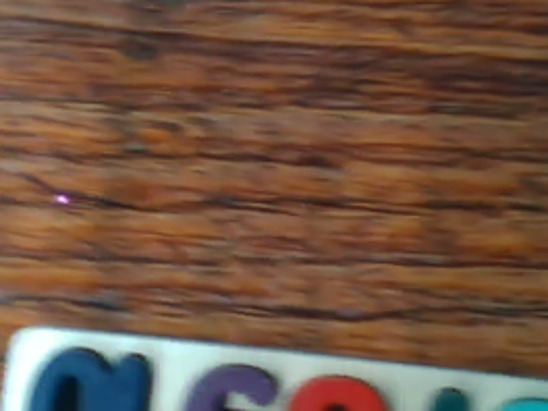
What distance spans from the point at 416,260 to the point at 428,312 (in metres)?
0.02

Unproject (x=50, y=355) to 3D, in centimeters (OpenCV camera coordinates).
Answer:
(-8.1, 5.5, 34.2)

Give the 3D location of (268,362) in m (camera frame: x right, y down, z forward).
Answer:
(-0.002, 0.058, 0.343)

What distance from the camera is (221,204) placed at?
1.148 feet

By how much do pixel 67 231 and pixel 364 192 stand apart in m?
0.11

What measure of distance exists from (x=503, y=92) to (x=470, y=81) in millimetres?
13

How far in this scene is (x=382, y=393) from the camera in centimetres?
33.8

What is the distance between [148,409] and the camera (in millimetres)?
341

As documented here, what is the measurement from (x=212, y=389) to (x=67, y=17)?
0.15m

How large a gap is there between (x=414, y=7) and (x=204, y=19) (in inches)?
3.07

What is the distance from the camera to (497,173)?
345 mm

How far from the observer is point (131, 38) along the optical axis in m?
0.35

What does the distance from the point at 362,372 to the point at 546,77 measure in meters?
0.13

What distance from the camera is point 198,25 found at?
1.153 ft

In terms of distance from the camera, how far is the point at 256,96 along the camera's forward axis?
35.0 cm

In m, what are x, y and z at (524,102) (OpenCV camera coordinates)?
(0.093, -0.038, 0.345)

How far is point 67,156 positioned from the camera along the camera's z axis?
353 mm

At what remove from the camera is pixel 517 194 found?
13.57 inches
